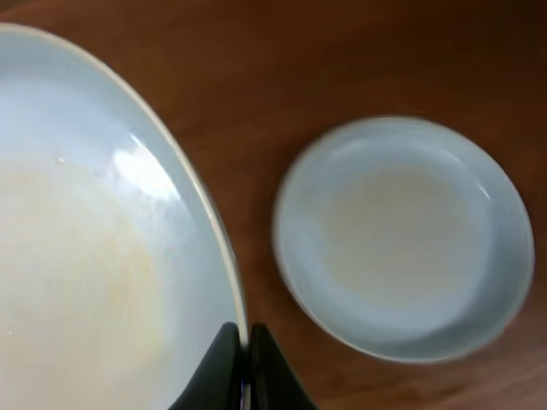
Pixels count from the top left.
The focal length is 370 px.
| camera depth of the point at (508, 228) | 12.0in |
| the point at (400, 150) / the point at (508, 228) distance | 4.0in |
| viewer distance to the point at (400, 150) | 12.7in |
